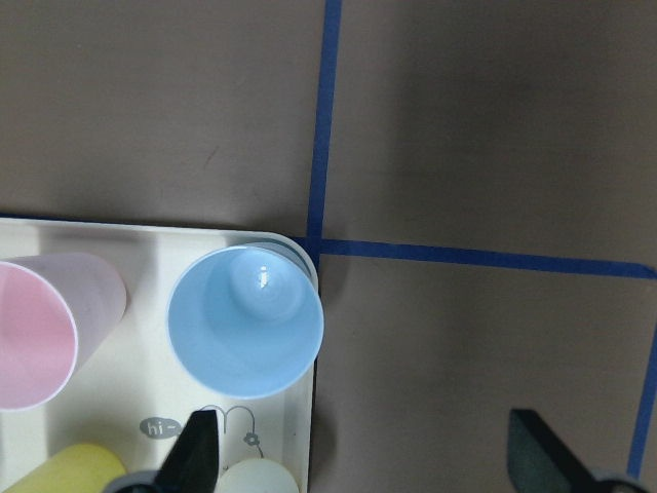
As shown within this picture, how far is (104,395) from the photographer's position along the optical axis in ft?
0.901

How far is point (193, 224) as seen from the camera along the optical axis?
26.0cm

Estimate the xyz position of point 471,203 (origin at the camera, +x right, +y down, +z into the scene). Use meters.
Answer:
(0.076, -0.024, 0.257)

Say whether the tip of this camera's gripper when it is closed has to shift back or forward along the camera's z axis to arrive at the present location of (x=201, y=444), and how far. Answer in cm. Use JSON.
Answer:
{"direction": "back", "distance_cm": 3.5}

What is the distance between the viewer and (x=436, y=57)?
24.4 centimetres

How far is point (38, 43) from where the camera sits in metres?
0.244

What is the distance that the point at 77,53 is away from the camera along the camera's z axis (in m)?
0.245

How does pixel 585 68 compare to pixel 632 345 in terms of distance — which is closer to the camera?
pixel 585 68

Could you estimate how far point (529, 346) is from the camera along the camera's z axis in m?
0.270

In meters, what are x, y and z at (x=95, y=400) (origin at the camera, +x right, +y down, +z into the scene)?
(-0.136, 0.088, 0.275)

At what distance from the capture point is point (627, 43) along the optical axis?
0.245 meters

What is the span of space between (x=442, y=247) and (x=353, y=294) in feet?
0.182

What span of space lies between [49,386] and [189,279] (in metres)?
0.078

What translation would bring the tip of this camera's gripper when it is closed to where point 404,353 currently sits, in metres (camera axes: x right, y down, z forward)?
(0.029, 0.002, 0.110)

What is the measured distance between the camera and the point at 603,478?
0.261 meters

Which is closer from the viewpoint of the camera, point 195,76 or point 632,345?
point 195,76

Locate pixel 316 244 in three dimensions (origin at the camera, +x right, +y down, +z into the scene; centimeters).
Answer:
(-0.8, -0.2, 26.1)

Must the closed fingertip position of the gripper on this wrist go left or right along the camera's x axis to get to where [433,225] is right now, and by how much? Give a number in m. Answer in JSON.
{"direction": "right", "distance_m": 0.043}

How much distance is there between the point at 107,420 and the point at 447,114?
0.257 meters

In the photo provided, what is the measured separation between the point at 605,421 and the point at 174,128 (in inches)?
11.57

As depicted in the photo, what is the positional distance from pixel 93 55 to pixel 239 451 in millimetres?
230

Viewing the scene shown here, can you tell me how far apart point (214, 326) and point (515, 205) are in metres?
0.173

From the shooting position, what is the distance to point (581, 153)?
253 mm

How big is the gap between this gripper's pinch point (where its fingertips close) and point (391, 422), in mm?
126
